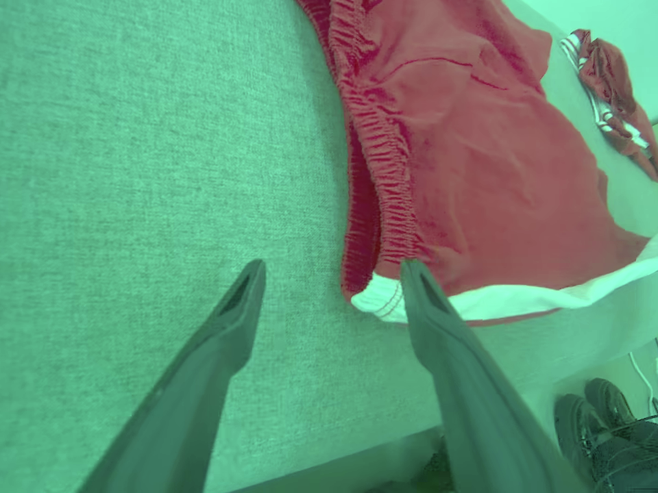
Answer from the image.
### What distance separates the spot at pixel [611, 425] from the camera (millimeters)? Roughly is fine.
745 millimetres

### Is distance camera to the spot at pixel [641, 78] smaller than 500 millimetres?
no

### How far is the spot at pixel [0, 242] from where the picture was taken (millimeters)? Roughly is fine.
100 millimetres

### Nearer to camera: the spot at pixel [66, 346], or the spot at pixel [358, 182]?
the spot at pixel [66, 346]

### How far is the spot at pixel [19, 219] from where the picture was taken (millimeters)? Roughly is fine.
103 millimetres

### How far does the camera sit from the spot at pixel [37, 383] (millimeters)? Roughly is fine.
98 millimetres

